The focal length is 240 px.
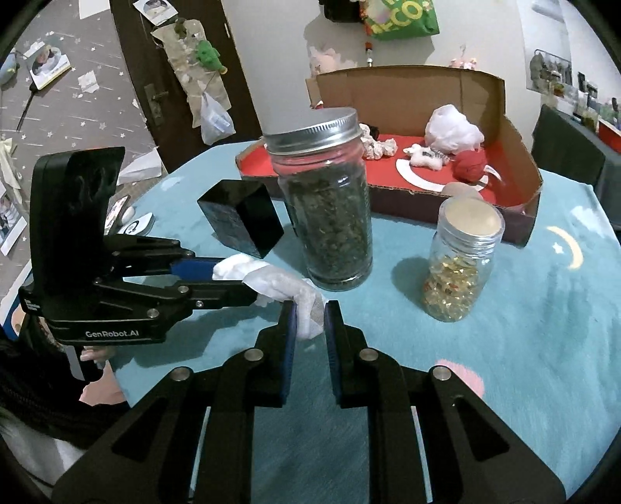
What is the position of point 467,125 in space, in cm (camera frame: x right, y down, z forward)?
(23.1, -17.7, 25.8)

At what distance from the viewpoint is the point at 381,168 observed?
0.308 metres

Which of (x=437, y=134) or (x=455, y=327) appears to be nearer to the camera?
(x=455, y=327)

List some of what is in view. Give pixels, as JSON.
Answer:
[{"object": "tall glass jar", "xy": [326, 209]}, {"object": "smaller glass jar", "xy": [461, 264]}]

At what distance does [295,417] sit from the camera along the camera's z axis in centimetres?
12.1

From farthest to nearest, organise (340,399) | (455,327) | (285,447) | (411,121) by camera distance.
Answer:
(411,121) > (455,327) > (285,447) > (340,399)

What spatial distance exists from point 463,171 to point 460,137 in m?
0.075

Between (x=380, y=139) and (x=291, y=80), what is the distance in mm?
1232

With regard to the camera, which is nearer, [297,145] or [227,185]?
[297,145]

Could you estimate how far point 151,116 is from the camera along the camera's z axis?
94.3 cm

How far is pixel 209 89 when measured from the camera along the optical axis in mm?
1139

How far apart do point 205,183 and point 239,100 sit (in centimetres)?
134.0

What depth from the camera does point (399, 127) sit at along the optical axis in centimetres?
38.4

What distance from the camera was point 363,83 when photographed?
0.359 meters

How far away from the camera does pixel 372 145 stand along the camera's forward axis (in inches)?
12.60

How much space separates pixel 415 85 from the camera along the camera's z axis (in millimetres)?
311

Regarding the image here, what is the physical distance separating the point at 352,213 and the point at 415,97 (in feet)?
1.121

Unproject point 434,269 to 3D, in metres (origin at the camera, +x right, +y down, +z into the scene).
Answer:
(0.076, 0.014, 0.131)
